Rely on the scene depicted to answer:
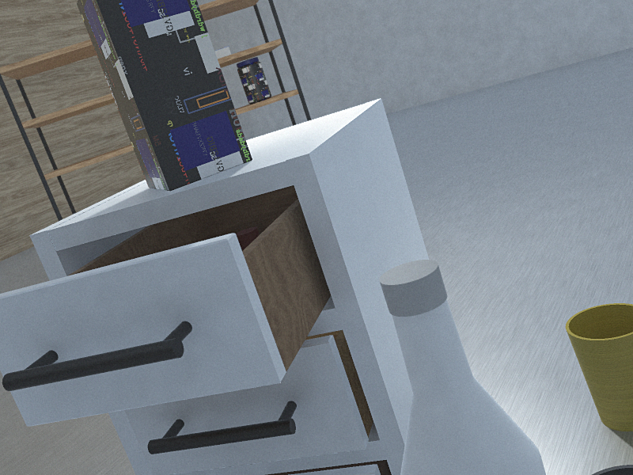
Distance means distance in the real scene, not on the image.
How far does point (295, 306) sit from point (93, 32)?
28.6cm

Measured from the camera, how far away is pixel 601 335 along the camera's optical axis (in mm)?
664

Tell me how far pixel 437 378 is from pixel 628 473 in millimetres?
188

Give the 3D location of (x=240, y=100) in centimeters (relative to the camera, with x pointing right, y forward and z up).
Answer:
(-56.7, 493.8, 102.0)

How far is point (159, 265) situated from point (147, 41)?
7.82 inches

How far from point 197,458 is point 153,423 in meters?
0.046

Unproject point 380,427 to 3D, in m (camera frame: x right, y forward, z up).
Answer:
(0.049, 0.505, -0.145)

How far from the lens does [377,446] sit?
51.2cm

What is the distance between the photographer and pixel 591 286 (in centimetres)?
95.2

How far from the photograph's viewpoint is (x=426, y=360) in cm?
32.4

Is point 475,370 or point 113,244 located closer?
point 113,244

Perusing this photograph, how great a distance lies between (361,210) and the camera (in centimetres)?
54.4

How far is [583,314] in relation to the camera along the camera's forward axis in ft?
2.168

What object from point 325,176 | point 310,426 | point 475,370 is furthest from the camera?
point 475,370

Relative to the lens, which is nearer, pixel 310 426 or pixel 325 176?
pixel 325 176

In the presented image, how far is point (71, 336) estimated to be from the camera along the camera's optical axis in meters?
0.417

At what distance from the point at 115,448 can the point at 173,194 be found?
0.593 m

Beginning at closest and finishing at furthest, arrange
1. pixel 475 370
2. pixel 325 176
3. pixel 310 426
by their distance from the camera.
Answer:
pixel 325 176 → pixel 310 426 → pixel 475 370

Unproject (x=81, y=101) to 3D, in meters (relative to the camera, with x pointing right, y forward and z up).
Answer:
(-1.423, 4.019, 0.820)

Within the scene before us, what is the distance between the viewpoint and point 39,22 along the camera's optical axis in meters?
3.858

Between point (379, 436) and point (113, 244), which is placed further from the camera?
point (113, 244)

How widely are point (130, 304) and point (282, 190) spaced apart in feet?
1.023

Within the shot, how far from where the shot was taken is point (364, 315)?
485 millimetres
